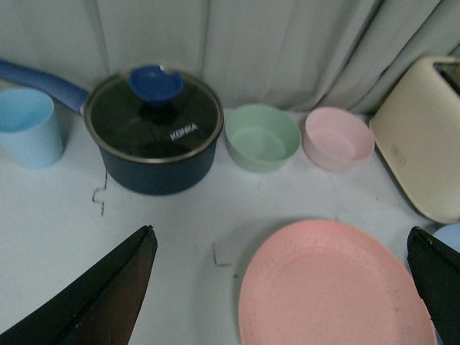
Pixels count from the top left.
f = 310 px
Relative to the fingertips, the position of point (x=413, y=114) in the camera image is higher.
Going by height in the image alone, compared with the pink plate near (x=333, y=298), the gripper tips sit higher.
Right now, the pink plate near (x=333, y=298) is 31.7 centimeters from the gripper tips.
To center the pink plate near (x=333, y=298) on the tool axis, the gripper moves 9.5 centimeters right and 25.6 centimeters down.
